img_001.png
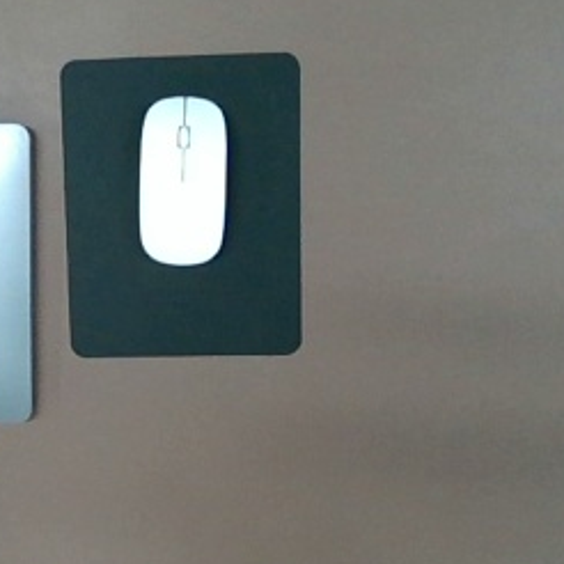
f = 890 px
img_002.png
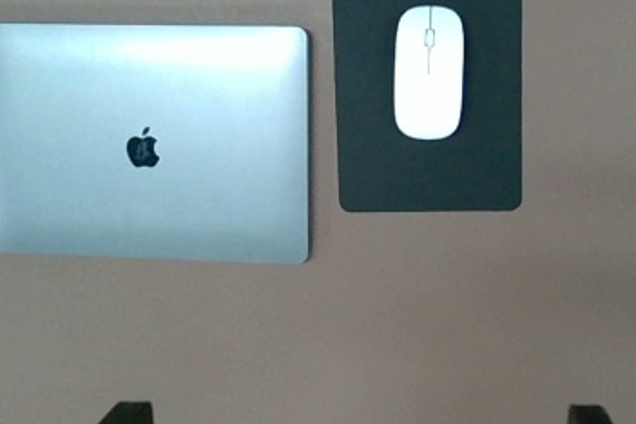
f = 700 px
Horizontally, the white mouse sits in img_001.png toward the left.
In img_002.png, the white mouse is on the right.
